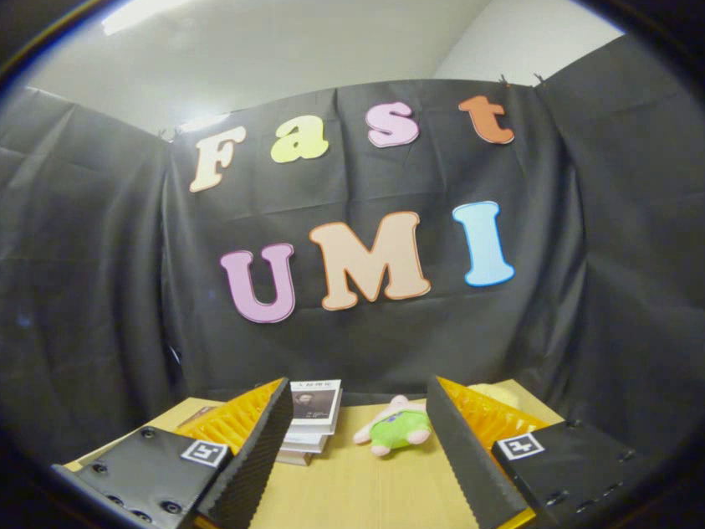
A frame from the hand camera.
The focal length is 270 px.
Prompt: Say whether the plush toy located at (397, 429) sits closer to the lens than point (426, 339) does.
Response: Yes.

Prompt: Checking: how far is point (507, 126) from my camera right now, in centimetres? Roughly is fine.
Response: 90 cm.

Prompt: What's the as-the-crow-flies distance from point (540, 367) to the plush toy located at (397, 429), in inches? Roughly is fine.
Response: 27 in.

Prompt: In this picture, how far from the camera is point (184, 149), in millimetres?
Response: 1099 mm.

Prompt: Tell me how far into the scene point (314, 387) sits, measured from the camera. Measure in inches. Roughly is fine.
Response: 28 in.

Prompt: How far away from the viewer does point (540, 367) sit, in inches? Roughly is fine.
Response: 31 in.

